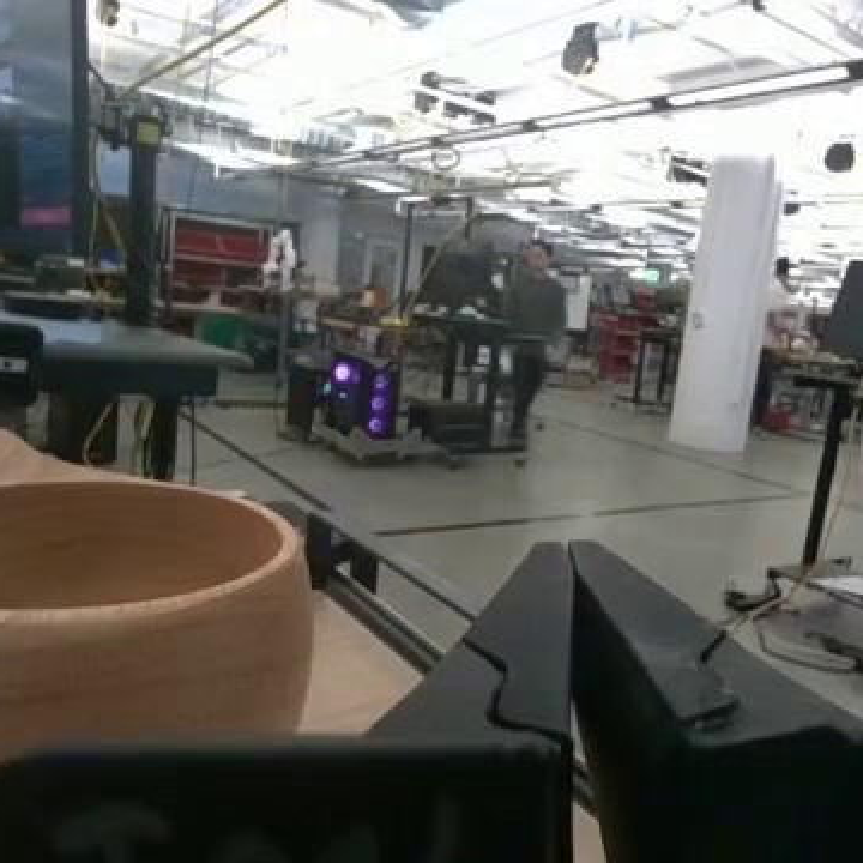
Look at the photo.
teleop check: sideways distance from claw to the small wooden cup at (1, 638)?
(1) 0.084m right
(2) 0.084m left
2
